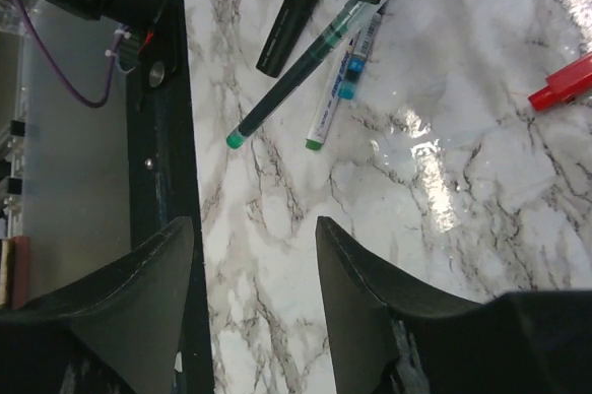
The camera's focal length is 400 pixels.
how far in front of the tool tip is the red cap near (570, 82), along the approach
6.8 cm
Would the gripper have to move left or right to meet the red cap near (570, 82)?
right
